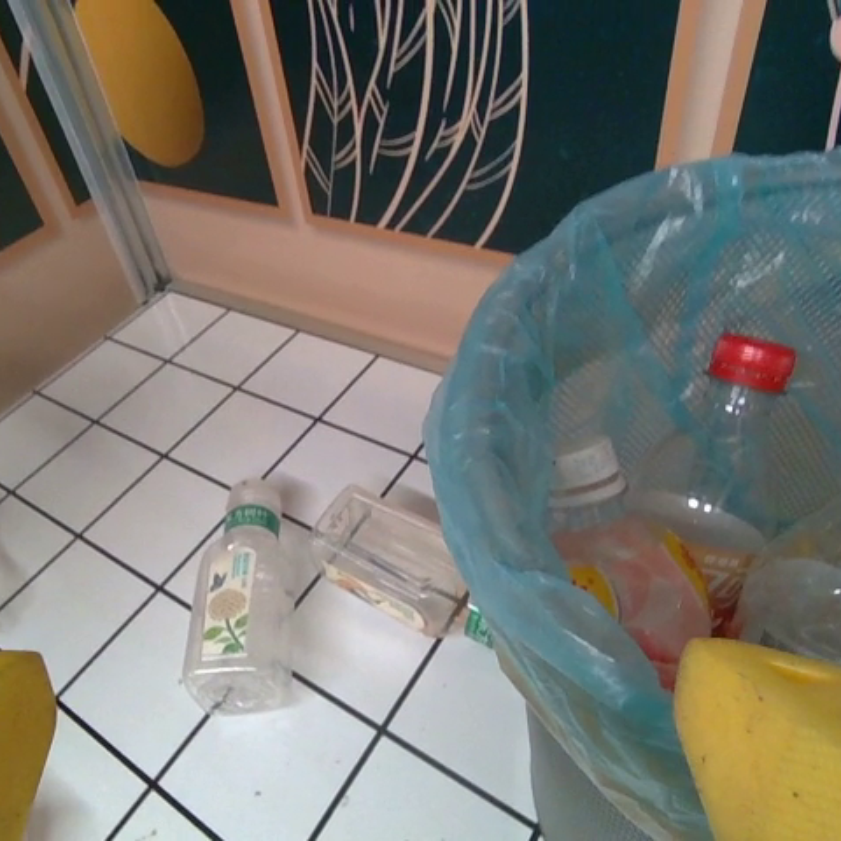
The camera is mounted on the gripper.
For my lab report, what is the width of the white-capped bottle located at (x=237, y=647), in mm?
61 mm
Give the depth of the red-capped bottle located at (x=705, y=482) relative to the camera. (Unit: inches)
12.3 in
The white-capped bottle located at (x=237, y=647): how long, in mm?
160 mm
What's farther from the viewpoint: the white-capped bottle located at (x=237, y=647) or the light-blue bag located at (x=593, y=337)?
the white-capped bottle
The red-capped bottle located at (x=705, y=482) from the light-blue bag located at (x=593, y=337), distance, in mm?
109 mm
